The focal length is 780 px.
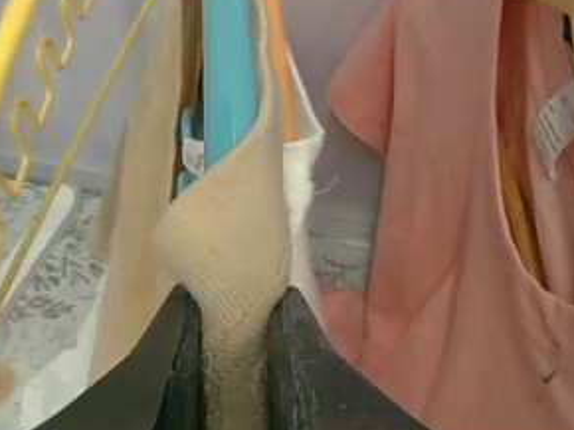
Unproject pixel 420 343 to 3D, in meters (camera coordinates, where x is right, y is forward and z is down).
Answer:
(0.087, 0.512, 0.084)

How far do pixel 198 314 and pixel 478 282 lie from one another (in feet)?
0.99

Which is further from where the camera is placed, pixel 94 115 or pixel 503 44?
pixel 94 115

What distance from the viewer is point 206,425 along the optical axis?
4.67 inches

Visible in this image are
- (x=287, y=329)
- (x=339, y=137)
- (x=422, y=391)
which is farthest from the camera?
(x=339, y=137)

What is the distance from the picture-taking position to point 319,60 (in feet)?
2.15

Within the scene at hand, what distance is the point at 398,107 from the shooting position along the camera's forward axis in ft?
1.75

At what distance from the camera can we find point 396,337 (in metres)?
0.57

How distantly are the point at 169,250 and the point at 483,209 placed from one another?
0.29 m

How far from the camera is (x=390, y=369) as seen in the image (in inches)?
21.86

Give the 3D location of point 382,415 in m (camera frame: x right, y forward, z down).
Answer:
(0.011, 0.089, 0.023)

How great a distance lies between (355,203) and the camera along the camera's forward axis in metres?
0.77

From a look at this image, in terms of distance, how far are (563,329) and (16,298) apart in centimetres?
58.5

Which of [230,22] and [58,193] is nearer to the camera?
[230,22]

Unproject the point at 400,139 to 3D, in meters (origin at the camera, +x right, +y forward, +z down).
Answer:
(0.076, 0.527, -0.051)

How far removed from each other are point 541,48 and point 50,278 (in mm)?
557

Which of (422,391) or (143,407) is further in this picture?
(422,391)

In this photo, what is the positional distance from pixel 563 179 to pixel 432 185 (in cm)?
14.2

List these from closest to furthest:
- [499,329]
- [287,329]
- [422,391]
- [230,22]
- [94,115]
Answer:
[287,329] → [230,22] → [499,329] → [422,391] → [94,115]

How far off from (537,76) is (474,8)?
0.06m

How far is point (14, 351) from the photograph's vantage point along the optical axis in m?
0.72

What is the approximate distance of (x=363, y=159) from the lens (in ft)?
2.36

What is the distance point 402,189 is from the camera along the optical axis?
52.5 cm
